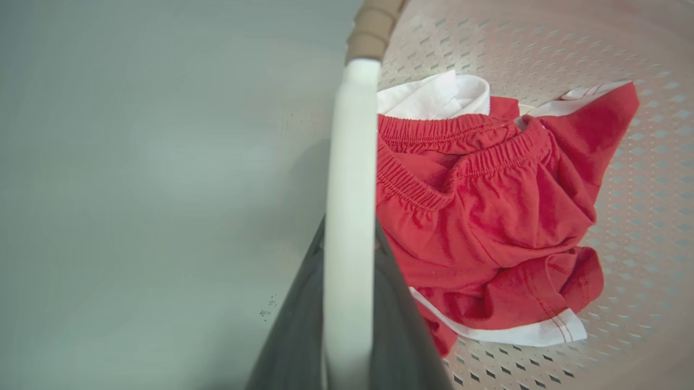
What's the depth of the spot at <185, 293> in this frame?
Approximately 32.2 centimetres.

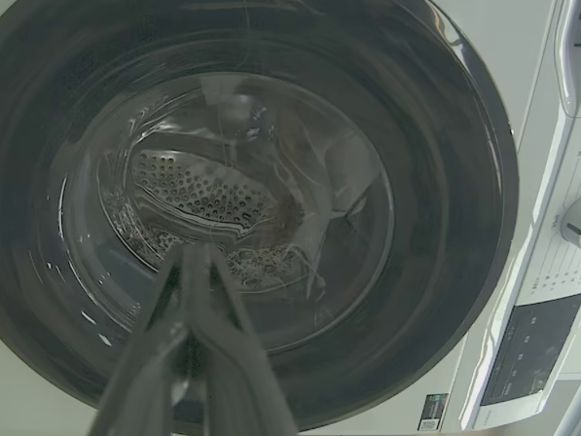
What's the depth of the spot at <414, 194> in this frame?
Approximately 44.6 centimetres.

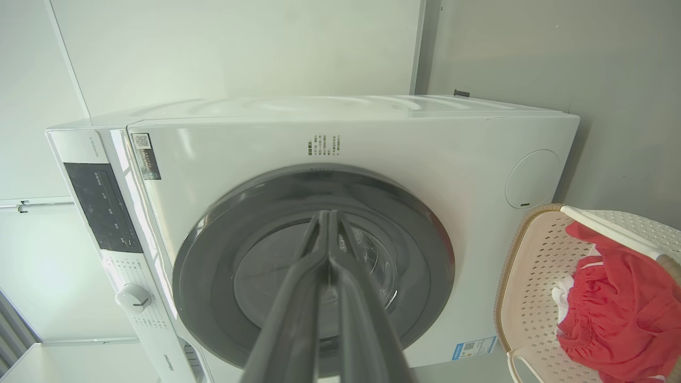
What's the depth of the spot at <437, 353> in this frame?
Approximately 62.6 centimetres.

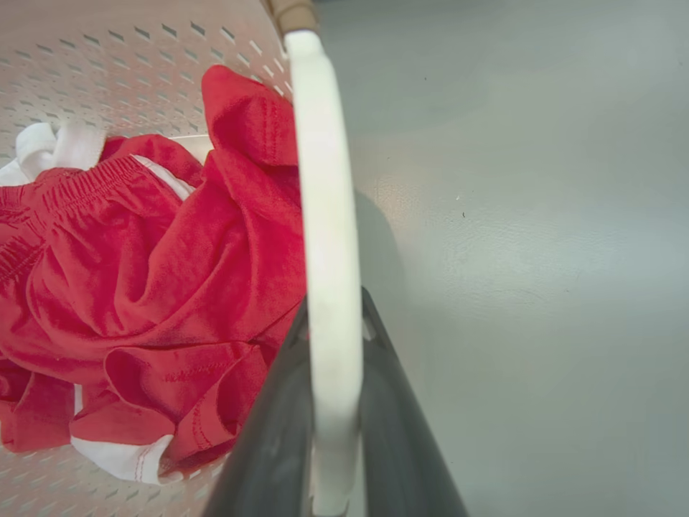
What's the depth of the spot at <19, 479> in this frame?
Approximately 18.5 centimetres.

